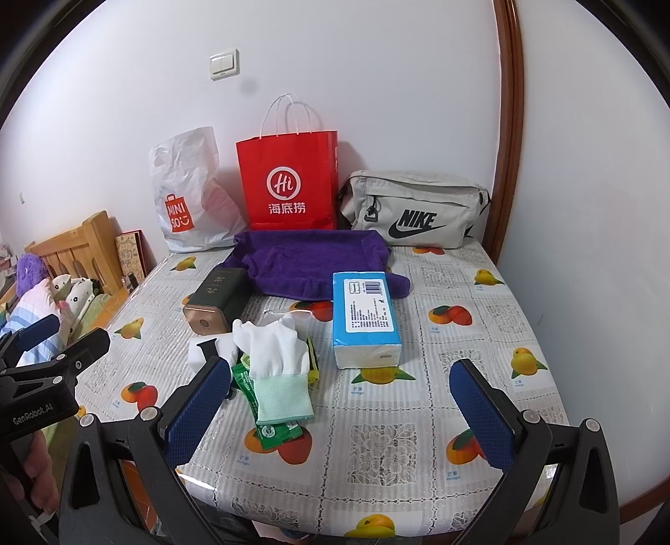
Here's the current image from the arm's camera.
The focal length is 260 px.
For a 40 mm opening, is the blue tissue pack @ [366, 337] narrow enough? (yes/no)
no
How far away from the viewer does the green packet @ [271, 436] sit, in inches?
Its depth is about 11 in.
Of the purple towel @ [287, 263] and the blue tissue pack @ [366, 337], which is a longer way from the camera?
That would be the purple towel.
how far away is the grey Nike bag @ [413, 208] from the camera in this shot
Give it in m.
0.58 m from the camera.
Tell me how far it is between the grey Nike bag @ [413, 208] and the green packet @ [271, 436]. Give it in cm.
Around 54 cm.
